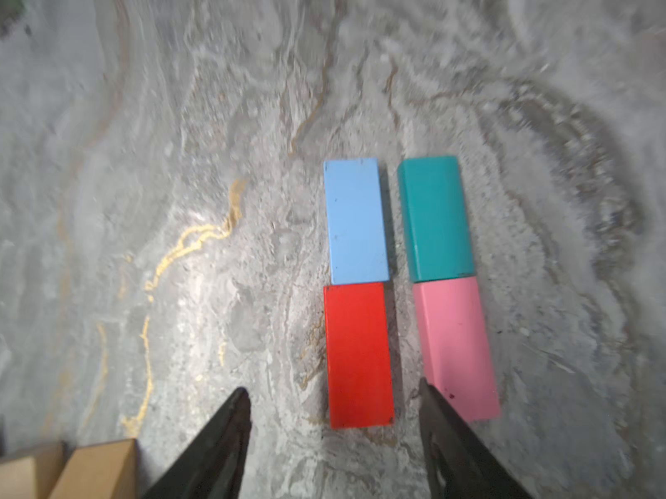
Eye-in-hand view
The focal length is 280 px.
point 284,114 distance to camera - 6.3 inches
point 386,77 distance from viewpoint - 6.5 inches
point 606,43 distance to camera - 6.8 inches
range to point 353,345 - 5.2 inches
